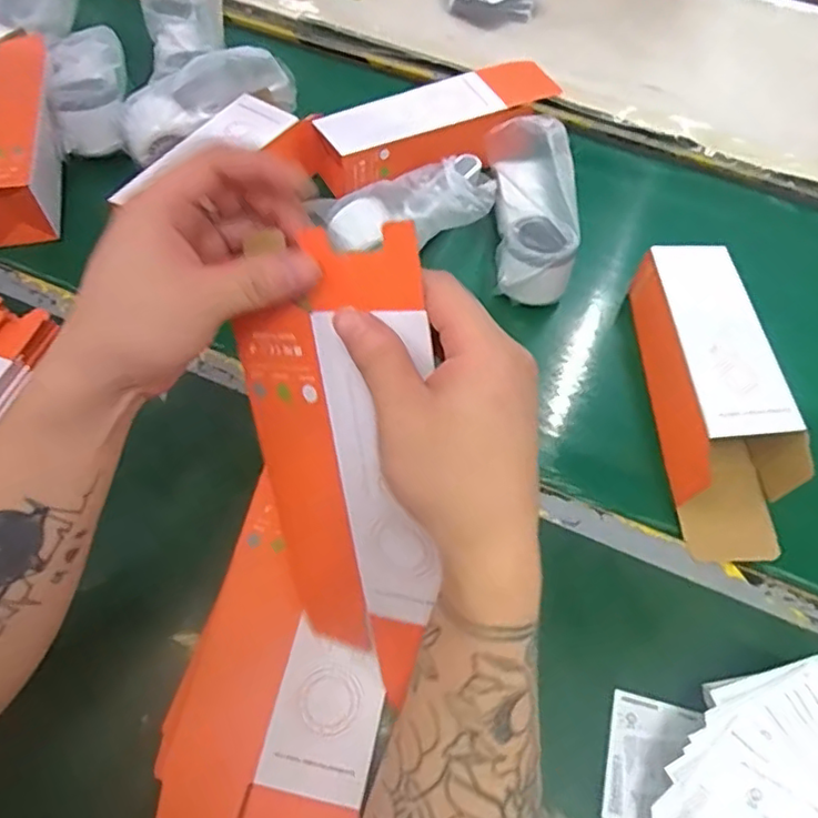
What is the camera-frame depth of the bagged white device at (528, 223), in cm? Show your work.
Edge pixels: (527, 114), (542, 307)
Actual size across the view ≈ 16.5 cm
Apparent size = √((542 − 527)² + (307 − 114)²) = 194 px
Focal length ≈ 660 px
Distance = focal length × actual size ÷ apparent size = 660 × 16.5 ÷ 194 = 56.1 cm
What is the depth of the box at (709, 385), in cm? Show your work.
Edge pixels: (688, 246), (759, 563)
Actual size across the view ≈ 24.2 cm
Apparent size = √((759 − 688)² + (563 − 246)²) = 325 px
Distance = focal length × actual size ÷ apparent size = 660 × 24.2 ÷ 325 = 49.1 cm
